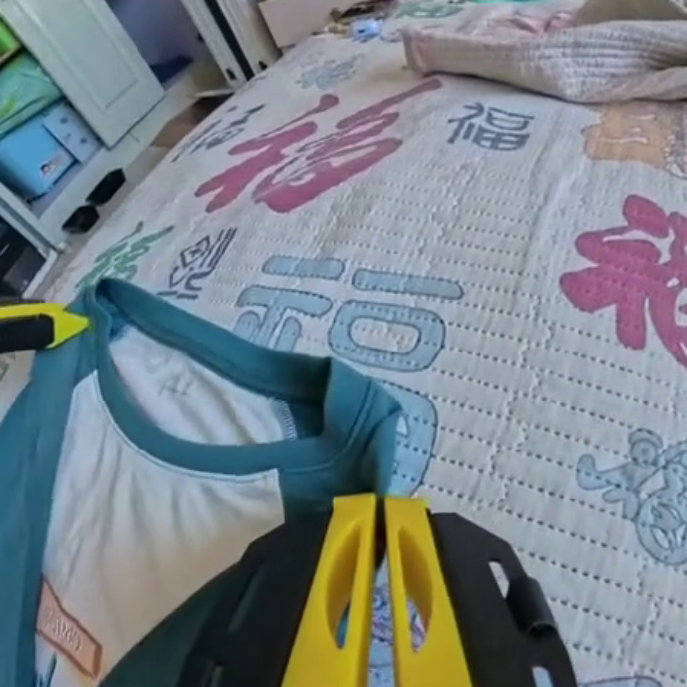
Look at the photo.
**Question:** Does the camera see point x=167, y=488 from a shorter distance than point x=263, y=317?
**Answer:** yes

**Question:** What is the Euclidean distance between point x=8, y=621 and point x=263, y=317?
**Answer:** 25.2 cm

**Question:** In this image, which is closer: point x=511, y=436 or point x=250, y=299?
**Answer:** point x=511, y=436

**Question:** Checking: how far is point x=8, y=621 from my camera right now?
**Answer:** 18.6 cm

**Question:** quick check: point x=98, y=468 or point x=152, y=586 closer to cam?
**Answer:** point x=152, y=586

